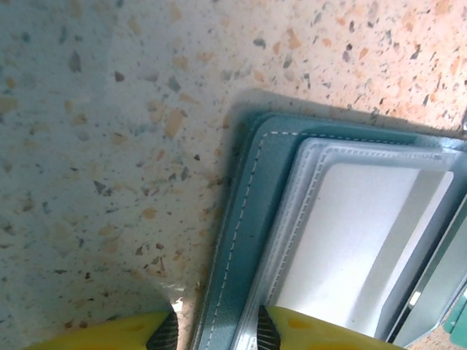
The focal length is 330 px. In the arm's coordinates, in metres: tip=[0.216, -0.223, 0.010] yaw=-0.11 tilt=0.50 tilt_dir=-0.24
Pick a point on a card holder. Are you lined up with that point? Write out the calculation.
Card holder: at (235, 278)
Where the gripper would land: (213, 321)
Offset right in the picture ~ 0.006 m
Offset up in the picture ~ 0.016 m
Picture right, in the arm's axes = (cos(yaw), sin(yaw)) = (cos(-0.11), sin(-0.11)) = (0.994, -0.110)
Picture up, in the arm's axes = (-sin(yaw), cos(yaw)) = (0.110, 0.994)
Move = offset right * picture right + offset up * picture up = 0.006 * (0.994, -0.110) + 0.016 * (0.110, 0.994) = (0.008, 0.015) m
Target = tip + move = (0.216, -0.223) + (0.008, 0.015) = (0.224, -0.208) m
Length of the move = sqrt(0.008**2 + 0.015**2) = 0.017 m
Lined up (within 0.02 m)? 0.017 < 0.02, so yes
